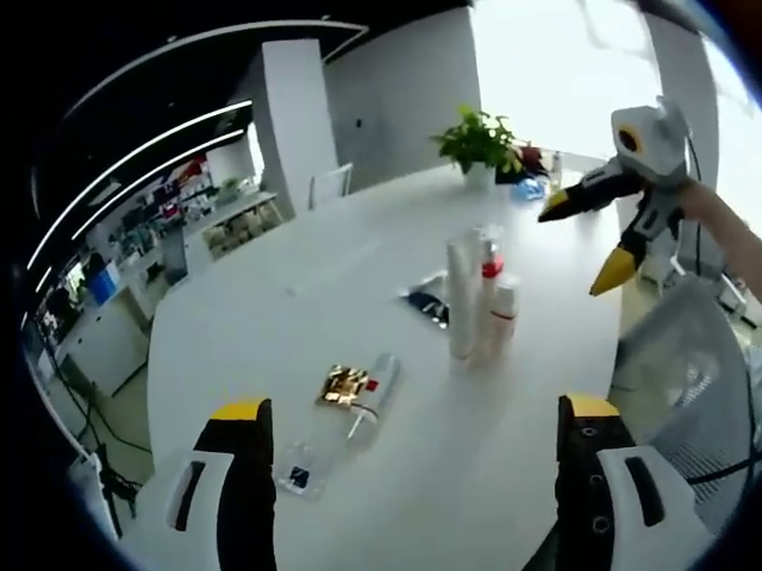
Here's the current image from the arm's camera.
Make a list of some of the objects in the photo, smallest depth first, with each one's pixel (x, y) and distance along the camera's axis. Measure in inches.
clear plastic packet: [301, 470], 8.5 in
white bottle: [504, 309], 10.2 in
white bottle: [492, 265], 10.4 in
gold foil packet: [343, 383], 12.4 in
green potted plant: [481, 144], 33.4 in
white chair: [326, 187], 46.0 in
green potted plant: [228, 193], 119.6 in

